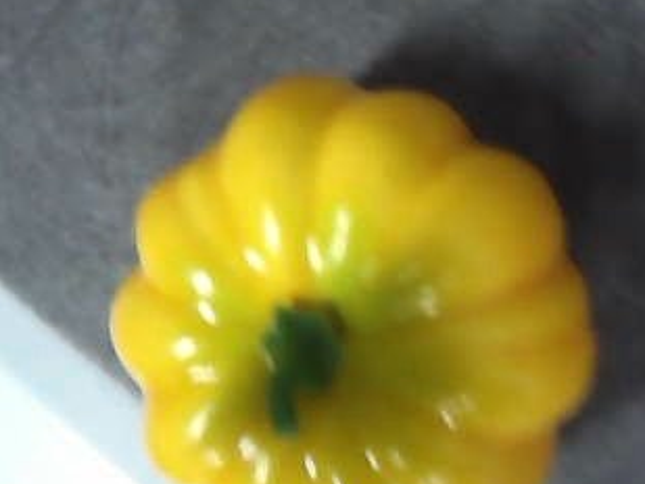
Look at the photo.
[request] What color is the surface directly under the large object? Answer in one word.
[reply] Gray
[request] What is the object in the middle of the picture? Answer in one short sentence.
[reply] It is a shiny yellow pumpkin with a green stem.
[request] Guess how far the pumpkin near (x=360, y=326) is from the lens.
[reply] Approximately 13.8 centimetres
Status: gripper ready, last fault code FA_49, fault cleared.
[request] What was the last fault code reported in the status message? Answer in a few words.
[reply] Fault code FA_49
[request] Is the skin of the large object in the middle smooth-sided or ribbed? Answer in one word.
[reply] Ribbed
